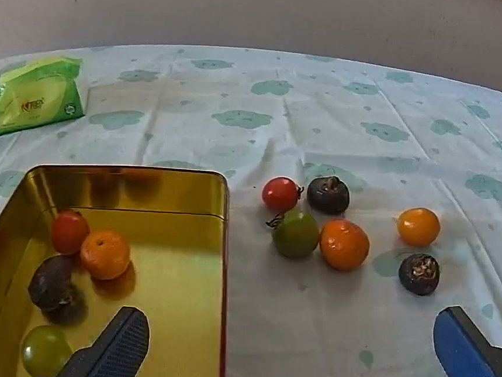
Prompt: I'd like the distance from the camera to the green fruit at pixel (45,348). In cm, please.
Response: From the lens, the green fruit at pixel (45,348) is about 16.3 centimetres away.

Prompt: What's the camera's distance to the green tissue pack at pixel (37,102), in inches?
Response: Looking through the camera, the green tissue pack at pixel (37,102) is about 13.6 inches away.

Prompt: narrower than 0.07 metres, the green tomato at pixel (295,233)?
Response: yep

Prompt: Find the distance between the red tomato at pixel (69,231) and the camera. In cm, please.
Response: The red tomato at pixel (69,231) lies at roughly 23.4 centimetres from the camera.

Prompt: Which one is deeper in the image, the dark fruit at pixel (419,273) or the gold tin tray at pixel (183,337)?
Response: Between the gold tin tray at pixel (183,337) and the dark fruit at pixel (419,273), the greater distance from the camera belongs to the dark fruit.

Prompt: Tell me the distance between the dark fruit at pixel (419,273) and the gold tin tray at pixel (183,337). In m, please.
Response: Measured in 3D, the distance from the dark fruit at pixel (419,273) to the gold tin tray at pixel (183,337) is 0.182 metres.

